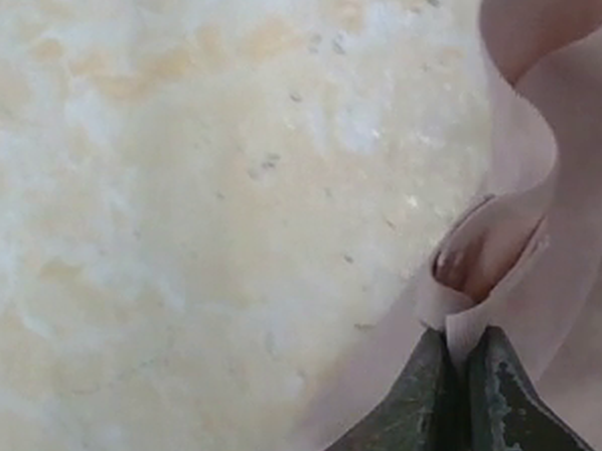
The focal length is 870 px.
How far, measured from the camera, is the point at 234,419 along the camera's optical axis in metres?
0.27

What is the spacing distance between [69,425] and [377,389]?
131mm

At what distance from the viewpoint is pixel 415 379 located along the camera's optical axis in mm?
116

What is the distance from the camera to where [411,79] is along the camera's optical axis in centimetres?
20.5

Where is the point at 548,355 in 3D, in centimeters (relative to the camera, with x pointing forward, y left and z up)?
(18.4, -5.4, -2.8)

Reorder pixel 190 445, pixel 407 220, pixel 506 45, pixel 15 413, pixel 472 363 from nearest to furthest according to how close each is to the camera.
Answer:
pixel 472 363 → pixel 506 45 → pixel 407 220 → pixel 190 445 → pixel 15 413

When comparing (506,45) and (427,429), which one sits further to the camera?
(506,45)

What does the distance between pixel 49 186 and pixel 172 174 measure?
5.4cm

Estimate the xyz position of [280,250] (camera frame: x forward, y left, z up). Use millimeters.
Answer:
(241, 4, -7)

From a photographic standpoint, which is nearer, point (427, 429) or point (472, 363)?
point (427, 429)

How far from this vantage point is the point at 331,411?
0.24 m

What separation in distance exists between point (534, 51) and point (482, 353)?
0.245ft

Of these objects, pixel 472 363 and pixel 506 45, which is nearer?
pixel 472 363

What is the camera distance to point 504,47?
17.4 centimetres

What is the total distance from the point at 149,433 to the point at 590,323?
160 millimetres

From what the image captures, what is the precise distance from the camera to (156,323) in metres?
0.28

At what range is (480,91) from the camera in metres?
0.19

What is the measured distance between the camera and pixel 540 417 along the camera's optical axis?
9.9 cm

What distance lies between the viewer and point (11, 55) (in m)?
0.29

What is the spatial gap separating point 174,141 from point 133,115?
1.6cm

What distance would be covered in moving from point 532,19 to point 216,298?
0.423ft

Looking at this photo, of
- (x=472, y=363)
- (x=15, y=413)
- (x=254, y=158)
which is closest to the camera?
(x=472, y=363)

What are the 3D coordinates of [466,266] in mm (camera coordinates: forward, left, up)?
(145, -28, -7)
